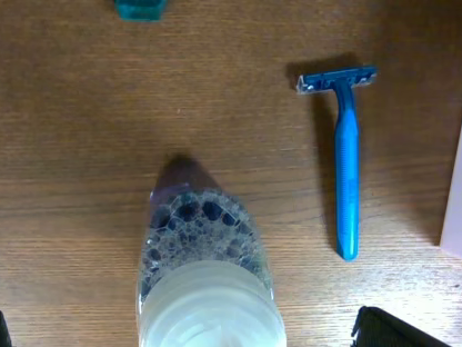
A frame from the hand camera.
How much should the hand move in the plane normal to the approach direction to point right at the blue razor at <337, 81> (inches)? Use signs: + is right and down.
3.3, -1.7
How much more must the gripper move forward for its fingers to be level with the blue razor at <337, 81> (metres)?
0.139
